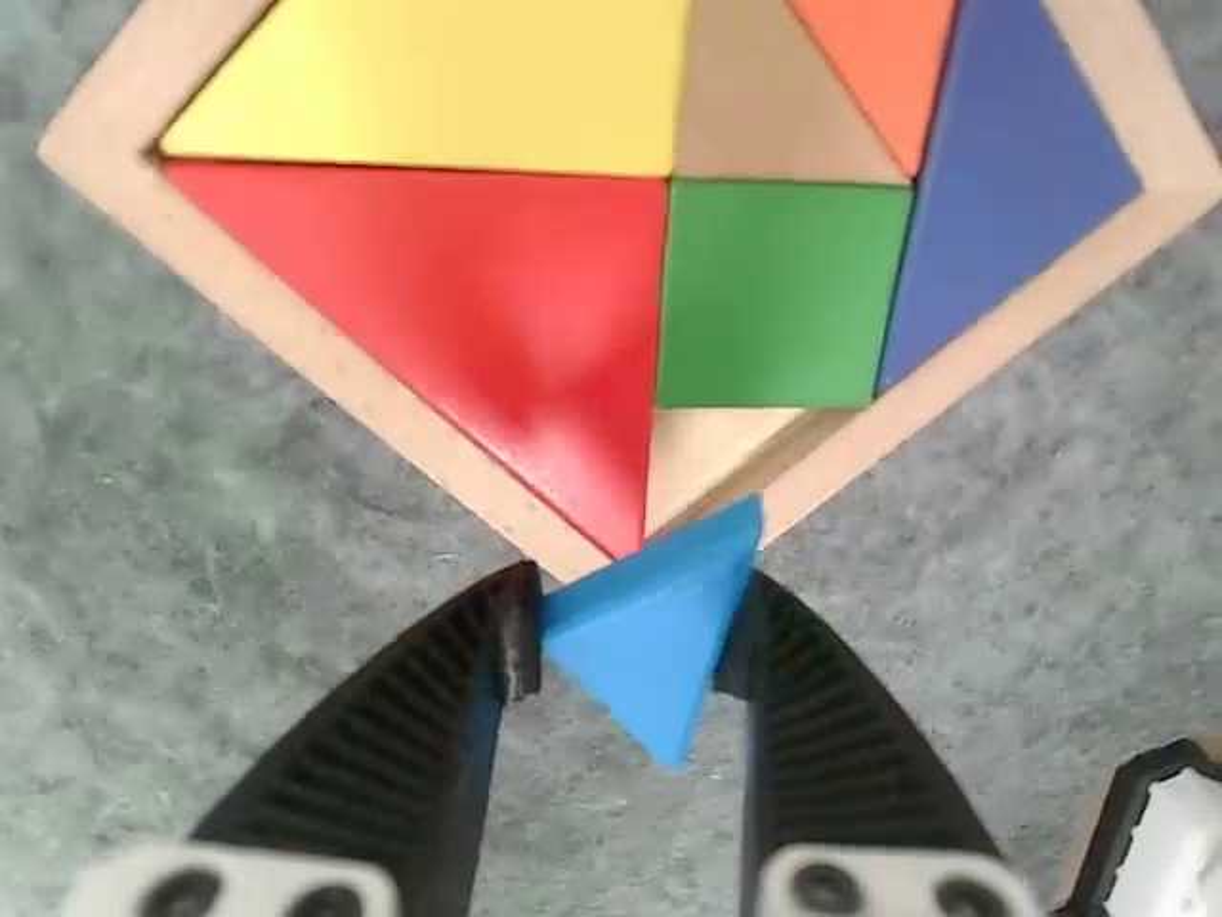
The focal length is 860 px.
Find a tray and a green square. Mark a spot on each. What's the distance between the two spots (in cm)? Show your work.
Tray: at (113, 161), depth ≈ 11.6 cm
Green square: at (783, 287), depth ≈ 13.0 cm
Difference across the image ≈ 9.4 cm
Depth difference = 13.0 − 11.6 = 1.4 cm
Total distance = √(difference across the image² + depth difference²) = √(9.4² + 1.4²) = 9.5 cm
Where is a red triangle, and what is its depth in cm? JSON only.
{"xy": [480, 308], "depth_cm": 12.9}
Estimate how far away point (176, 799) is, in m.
0.184
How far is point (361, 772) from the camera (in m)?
0.087
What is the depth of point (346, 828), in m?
0.080
